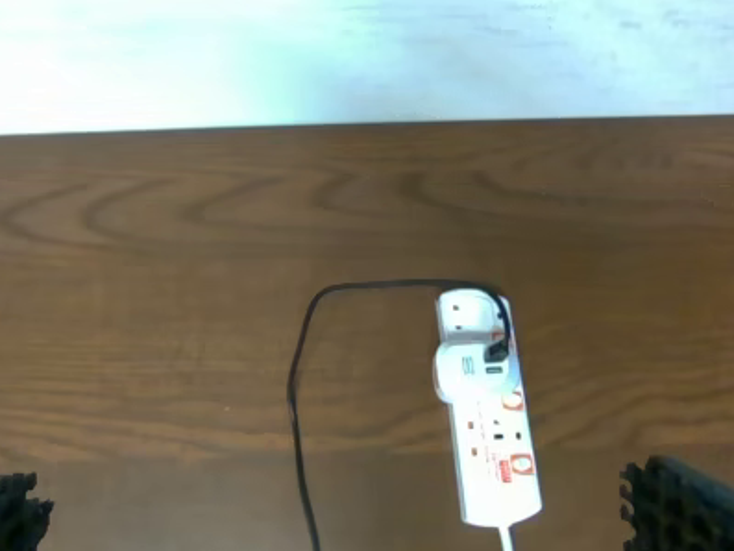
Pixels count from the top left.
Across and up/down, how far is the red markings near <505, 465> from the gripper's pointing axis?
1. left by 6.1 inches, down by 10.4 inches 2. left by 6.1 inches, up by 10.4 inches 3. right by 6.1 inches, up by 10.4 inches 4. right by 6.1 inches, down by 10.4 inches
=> 4
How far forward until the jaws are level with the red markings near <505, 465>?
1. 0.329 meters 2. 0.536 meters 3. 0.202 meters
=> 1
